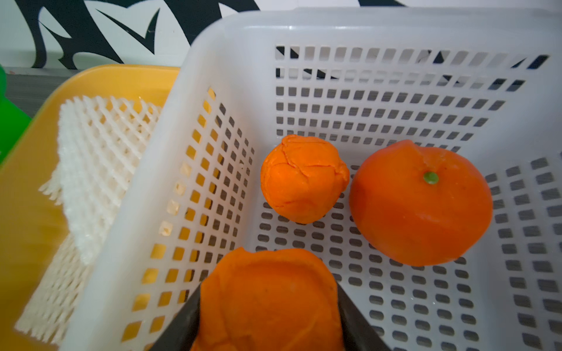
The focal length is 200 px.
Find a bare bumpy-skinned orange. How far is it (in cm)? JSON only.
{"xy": [305, 172], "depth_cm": 13.1}
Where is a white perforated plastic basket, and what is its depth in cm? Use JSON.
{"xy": [366, 78], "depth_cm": 14.4}
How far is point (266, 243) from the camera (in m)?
0.175
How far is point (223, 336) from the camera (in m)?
0.066
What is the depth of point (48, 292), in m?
0.148
